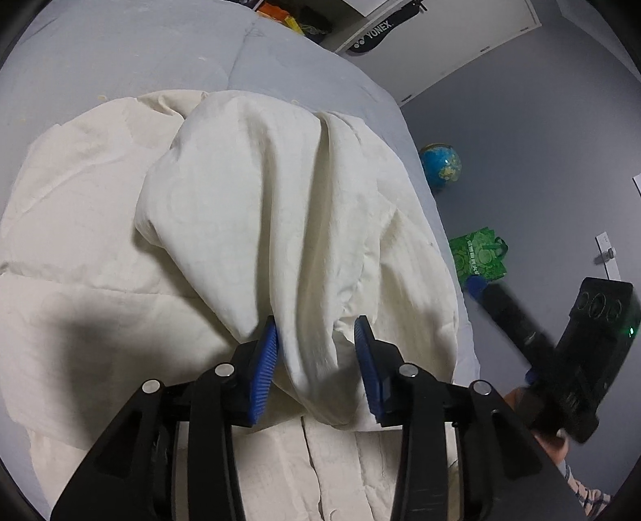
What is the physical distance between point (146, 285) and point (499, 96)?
7.546 feet

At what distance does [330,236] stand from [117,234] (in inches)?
5.97

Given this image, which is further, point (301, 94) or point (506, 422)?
point (301, 94)

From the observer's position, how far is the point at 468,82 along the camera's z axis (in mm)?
1464

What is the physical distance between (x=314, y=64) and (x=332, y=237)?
2.112 feet

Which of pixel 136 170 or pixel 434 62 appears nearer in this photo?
pixel 136 170

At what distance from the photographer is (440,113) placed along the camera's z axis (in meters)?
1.69

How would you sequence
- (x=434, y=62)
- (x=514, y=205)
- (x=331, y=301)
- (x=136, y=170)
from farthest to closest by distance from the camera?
(x=434, y=62)
(x=514, y=205)
(x=136, y=170)
(x=331, y=301)

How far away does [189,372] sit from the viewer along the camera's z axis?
145 millimetres

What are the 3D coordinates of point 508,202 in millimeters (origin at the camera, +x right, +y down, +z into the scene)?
(1214, -375, 1249)

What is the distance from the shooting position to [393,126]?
698mm

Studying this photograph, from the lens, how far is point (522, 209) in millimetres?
1171

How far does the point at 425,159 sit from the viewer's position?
4.457ft

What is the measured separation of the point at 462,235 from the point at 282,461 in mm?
1692

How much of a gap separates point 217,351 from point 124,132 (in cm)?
20.6

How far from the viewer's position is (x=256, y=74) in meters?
0.35

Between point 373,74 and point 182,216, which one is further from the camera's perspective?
point 373,74

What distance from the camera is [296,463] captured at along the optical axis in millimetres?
165

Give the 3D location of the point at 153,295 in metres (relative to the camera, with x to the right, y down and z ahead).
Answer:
(-0.117, 0.024, 0.146)

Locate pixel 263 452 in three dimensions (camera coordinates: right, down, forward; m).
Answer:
(-0.046, 0.155, 0.155)

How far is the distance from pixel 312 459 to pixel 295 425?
4.1 cm

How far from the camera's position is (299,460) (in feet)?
0.55

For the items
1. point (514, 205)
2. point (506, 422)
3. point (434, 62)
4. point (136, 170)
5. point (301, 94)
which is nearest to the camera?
point (506, 422)
